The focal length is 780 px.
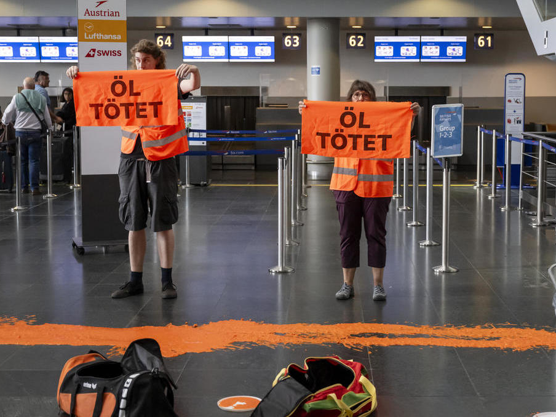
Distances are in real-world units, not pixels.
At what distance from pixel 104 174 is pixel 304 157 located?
7.01 m

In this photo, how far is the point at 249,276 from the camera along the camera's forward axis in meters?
7.23

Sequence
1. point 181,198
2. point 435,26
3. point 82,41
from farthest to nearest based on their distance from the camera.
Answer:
point 435,26, point 181,198, point 82,41

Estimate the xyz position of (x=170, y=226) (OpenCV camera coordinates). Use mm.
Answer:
(-883, 149, 6426)

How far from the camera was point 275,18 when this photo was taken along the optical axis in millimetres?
17206

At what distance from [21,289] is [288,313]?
2434 millimetres

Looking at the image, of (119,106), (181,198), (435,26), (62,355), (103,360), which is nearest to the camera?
(103,360)

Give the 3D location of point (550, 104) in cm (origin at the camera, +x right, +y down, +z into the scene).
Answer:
(741, -283, 2104)

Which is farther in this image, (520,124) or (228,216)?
(520,124)

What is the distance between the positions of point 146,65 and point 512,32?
16.6m

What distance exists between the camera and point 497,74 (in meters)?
21.1

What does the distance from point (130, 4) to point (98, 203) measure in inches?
384

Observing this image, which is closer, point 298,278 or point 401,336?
point 401,336

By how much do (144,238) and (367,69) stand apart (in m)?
15.8

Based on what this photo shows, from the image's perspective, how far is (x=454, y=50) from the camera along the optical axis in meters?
20.3

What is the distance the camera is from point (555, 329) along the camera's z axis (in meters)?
5.47

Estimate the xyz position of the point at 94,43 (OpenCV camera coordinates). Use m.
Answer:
(-1.80, -1.61, 7.67)

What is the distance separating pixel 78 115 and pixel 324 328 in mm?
2774

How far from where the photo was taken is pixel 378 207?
6050mm

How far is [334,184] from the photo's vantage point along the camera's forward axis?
6157 mm

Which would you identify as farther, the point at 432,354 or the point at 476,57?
the point at 476,57

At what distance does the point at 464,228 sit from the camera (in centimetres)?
992

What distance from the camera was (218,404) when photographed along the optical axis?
411 cm
